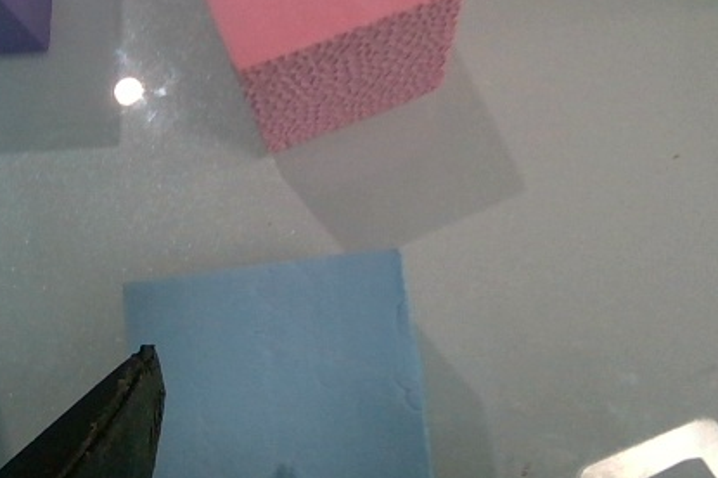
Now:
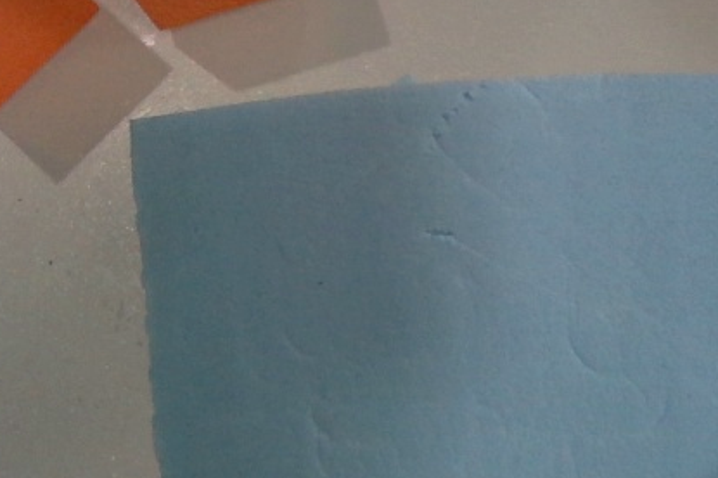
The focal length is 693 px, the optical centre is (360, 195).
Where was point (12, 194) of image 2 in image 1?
out of view
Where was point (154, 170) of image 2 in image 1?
moved
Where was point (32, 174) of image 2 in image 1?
out of view
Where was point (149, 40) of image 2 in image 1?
out of view
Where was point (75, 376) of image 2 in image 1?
out of view
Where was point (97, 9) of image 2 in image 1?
out of view
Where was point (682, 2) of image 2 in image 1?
out of view
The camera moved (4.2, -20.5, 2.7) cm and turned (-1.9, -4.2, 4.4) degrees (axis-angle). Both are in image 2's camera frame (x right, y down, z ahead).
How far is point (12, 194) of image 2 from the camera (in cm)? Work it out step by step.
Same point in image 1: out of view, so can't triangulate
Depth by eye ≈ 25.0 cm
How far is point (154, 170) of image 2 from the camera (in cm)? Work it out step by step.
Same point in image 1: it moved, so can't triangulate
Depth by eye ≈ 6.3 cm
